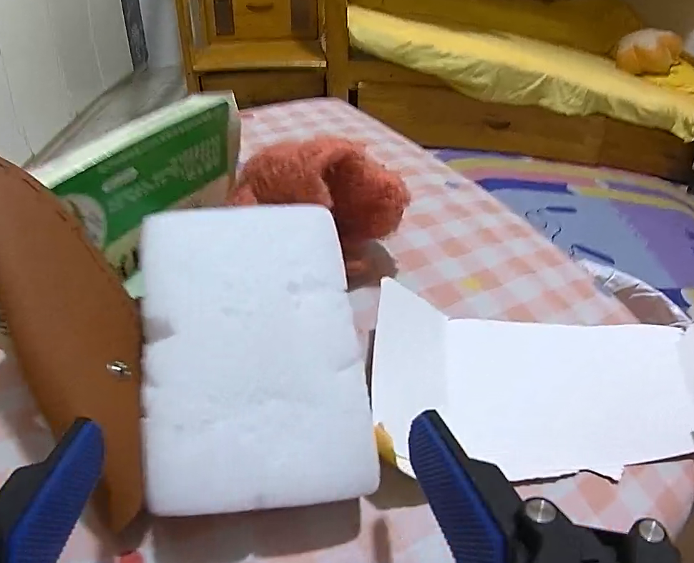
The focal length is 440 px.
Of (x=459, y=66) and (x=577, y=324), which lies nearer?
(x=577, y=324)

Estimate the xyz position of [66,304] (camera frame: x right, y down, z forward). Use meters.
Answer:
(-0.091, 0.007, 0.123)

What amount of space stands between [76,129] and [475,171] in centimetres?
153.8

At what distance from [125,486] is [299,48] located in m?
1.49

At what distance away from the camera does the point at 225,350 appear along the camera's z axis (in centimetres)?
12.5

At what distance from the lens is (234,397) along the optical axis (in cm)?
12.0

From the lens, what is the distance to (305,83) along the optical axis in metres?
1.31

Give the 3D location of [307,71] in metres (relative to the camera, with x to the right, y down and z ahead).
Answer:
(-0.099, -0.665, 1.285)

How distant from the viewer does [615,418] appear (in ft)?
0.54

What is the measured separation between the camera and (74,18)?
1361 mm

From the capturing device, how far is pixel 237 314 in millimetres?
131

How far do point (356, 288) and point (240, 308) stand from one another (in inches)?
3.77

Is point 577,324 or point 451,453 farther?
point 577,324

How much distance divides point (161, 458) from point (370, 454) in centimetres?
6.1

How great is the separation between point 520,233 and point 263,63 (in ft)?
3.88

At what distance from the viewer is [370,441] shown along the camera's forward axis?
12.5cm

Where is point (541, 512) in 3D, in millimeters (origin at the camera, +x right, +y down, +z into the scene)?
(40, 43, 72)

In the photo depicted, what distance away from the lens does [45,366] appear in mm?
109

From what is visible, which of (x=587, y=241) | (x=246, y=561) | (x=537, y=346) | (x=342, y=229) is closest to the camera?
(x=246, y=561)

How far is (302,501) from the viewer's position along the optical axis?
114 mm

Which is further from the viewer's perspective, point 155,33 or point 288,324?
point 155,33

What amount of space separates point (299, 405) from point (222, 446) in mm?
25

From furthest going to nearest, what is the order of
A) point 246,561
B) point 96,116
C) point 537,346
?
point 96,116
point 537,346
point 246,561
